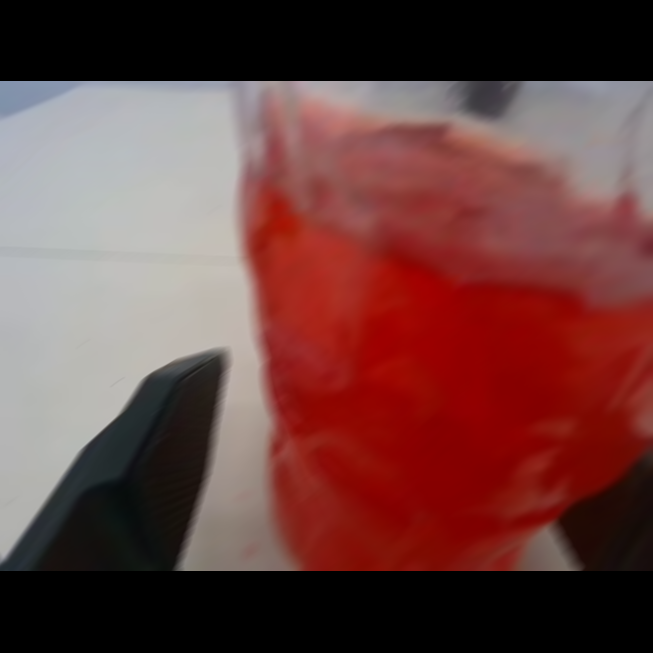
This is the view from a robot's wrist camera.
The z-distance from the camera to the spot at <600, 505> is 68 mm.
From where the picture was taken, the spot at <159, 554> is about 63 mm away.
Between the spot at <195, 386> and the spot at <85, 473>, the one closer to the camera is the spot at <85, 473>.
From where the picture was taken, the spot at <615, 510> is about 65 mm away.
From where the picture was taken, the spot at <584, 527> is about 71 mm away.
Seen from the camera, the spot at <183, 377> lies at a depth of 75 mm.
